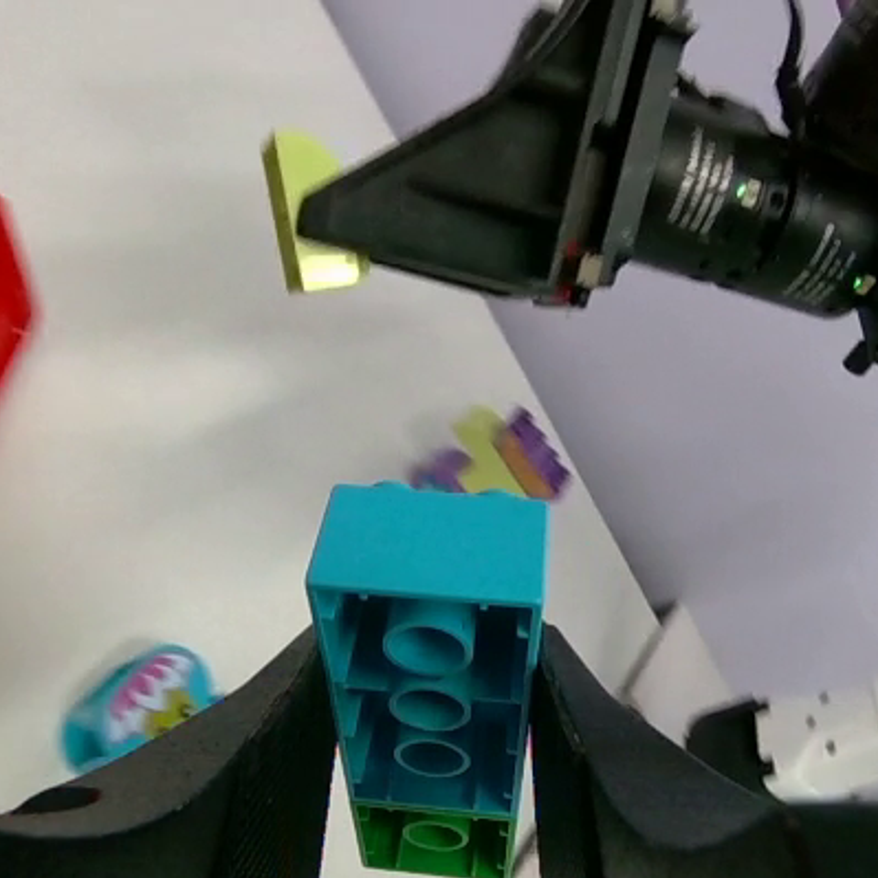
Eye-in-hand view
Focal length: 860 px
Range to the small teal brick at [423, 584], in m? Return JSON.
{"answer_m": 0.106}

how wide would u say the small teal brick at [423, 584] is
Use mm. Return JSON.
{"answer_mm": 30}

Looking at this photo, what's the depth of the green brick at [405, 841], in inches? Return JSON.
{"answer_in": 6.6}

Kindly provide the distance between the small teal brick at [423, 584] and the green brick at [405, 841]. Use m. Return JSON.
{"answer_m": 0.081}

